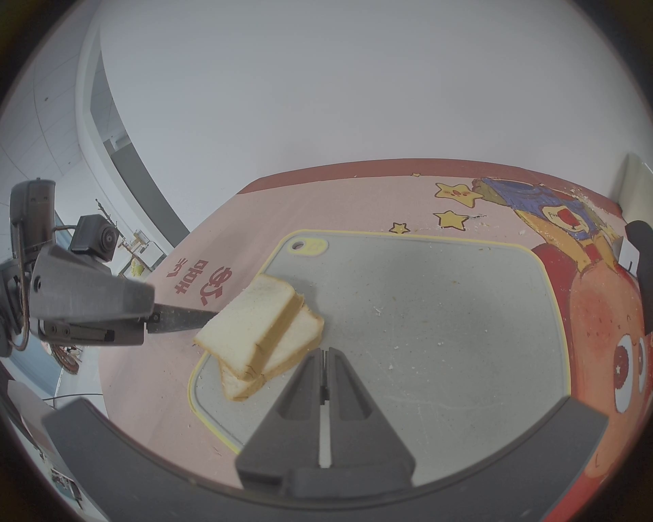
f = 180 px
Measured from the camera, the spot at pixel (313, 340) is 9.5 cm away.
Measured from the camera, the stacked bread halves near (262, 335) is 8.9 cm away.
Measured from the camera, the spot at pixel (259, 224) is 25.7 cm away.
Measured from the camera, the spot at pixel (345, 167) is 34.3 cm away.
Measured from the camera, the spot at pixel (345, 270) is 14.7 cm away.
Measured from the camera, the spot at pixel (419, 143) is 27.9 cm away.
